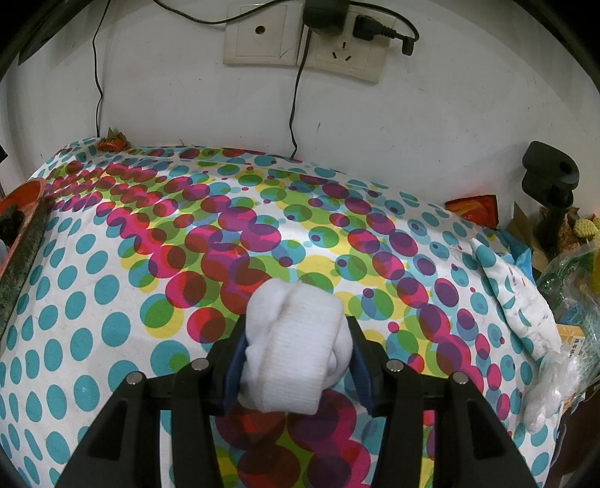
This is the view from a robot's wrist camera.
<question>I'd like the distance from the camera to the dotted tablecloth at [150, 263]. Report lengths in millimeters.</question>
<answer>About 148 millimeters</answer>
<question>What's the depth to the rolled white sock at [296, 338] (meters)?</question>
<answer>About 0.082 meters</answer>
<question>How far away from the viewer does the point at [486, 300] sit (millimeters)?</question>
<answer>About 162 millimeters</answer>
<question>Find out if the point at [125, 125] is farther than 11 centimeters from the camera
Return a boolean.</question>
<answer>True</answer>
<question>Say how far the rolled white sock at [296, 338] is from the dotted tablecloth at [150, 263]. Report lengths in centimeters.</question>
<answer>About 13.0 centimeters</answer>
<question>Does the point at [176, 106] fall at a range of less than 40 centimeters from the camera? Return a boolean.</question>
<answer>True</answer>
